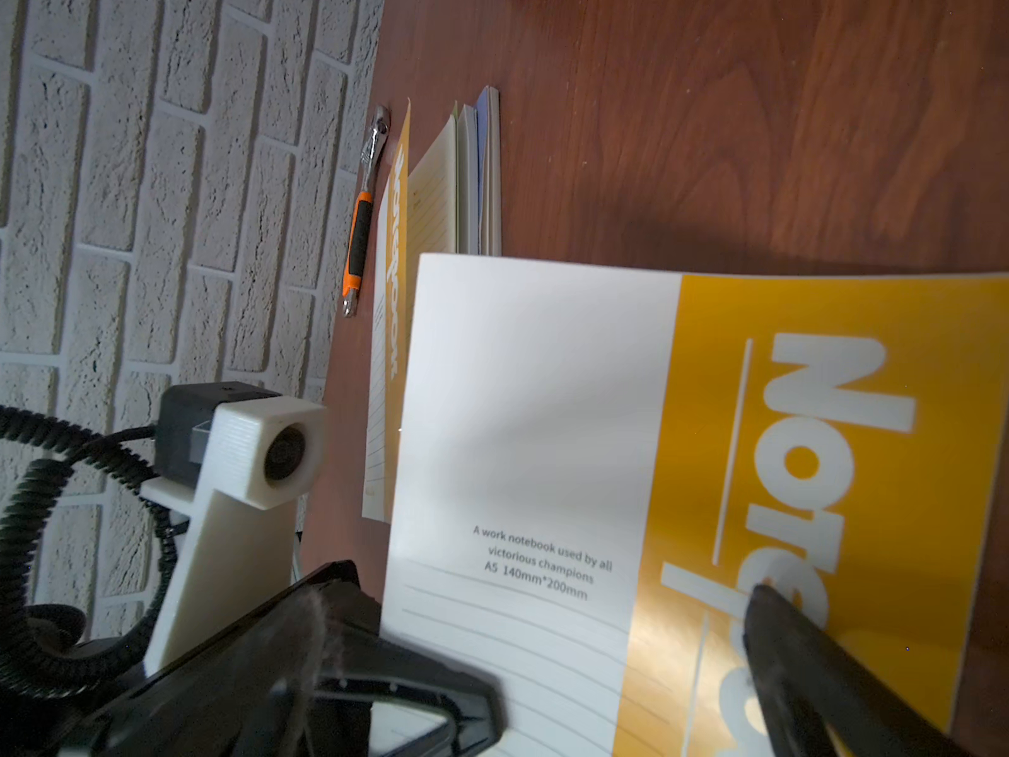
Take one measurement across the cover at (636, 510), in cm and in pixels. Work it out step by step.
True span ≈ 14.4 cm
Edges: (394, 503), (985, 522)
Apparent span = √((985 - 394)² + (522 - 503)²) = 591 px
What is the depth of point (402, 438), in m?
0.141
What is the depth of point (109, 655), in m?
0.143
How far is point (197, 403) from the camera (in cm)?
14.1
